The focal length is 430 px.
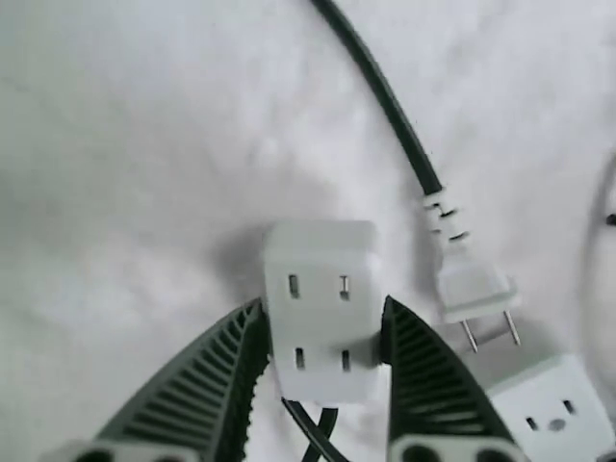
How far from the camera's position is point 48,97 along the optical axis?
0.12m

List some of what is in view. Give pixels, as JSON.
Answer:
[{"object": "black cord", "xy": [471, 287]}]

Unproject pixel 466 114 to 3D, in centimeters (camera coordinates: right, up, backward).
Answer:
(4.4, 3.3, -12.1)

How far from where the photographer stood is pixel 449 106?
0.12 m

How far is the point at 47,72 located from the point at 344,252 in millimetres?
93

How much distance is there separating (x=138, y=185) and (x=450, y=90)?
93 millimetres

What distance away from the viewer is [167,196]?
5.10 inches

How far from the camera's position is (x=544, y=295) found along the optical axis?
141mm

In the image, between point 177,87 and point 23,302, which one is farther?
point 23,302

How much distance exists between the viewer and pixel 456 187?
0.422 ft

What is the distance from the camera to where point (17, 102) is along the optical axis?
0.394 feet

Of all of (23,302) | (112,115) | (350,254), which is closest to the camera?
(350,254)

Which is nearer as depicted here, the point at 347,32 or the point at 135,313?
the point at 347,32

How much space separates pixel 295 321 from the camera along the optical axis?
4.31 inches

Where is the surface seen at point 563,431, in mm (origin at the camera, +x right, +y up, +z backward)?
(80, -62, -136)

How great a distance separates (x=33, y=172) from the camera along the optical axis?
0.417ft

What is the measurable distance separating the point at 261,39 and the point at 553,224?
101mm

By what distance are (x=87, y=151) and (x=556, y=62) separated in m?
0.13
